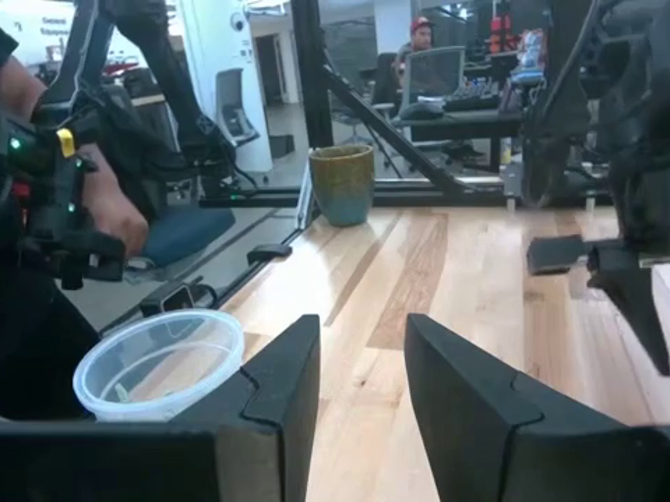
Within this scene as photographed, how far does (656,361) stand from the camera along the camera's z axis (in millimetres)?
306

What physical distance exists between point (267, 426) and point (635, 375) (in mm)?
379

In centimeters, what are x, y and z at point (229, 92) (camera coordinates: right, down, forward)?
(-98.0, -146.4, 415.7)

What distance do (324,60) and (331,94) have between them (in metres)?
0.061

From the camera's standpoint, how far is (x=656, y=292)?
1.471 feet

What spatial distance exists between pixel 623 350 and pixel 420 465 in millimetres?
204

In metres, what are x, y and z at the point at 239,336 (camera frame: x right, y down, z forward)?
(-0.063, 0.056, 0.292)

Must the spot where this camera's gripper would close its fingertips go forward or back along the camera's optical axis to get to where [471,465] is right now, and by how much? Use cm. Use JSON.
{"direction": "back", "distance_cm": 4.0}

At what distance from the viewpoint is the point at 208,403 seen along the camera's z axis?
6.4 cm

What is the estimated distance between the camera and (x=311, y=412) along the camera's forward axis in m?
0.089

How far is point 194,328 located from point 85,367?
0.246 ft

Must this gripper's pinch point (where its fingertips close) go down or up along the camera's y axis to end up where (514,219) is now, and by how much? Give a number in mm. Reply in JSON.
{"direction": "up", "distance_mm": 65}

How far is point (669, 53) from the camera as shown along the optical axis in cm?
25.8

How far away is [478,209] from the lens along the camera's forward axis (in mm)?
723

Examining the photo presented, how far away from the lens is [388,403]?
1.133 ft

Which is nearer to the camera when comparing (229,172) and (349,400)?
(349,400)

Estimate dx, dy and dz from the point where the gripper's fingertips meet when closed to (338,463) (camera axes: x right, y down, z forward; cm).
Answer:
(-0.5, 12.1, 18.9)

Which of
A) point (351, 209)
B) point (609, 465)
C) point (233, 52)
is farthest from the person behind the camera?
point (233, 52)

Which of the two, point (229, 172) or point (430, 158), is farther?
point (229, 172)

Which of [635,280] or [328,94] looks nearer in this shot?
[635,280]

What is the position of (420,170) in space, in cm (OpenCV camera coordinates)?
(14.2, -13.4, 76.3)

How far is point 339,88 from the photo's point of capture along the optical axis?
74.5 cm

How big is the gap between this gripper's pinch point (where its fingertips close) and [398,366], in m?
0.290

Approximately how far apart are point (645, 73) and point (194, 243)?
167.2 centimetres

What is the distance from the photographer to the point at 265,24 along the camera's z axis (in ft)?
14.496

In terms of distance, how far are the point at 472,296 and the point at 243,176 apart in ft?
1.981

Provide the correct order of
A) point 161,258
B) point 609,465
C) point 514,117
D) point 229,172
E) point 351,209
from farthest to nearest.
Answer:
point 161,258
point 514,117
point 229,172
point 351,209
point 609,465
